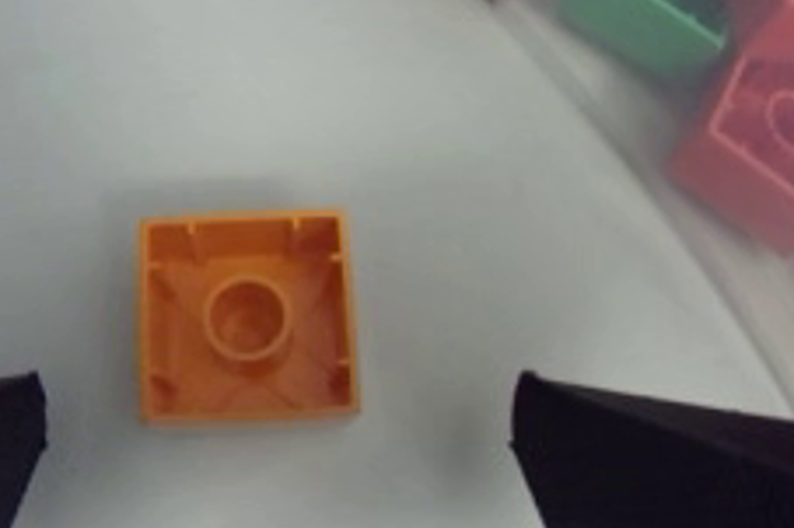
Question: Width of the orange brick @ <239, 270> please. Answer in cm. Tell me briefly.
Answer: It's about 3.2 centimetres across.

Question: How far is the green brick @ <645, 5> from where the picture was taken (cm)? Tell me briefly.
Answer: Depth: 11.5 centimetres.

